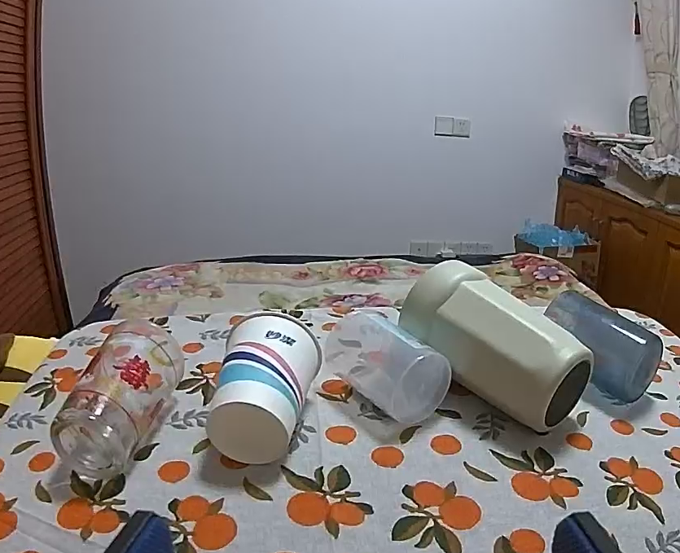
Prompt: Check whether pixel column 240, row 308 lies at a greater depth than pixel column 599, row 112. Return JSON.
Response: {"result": false}

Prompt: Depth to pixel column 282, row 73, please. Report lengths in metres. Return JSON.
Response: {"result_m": 2.05}

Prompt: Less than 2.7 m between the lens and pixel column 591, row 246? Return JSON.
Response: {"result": true}

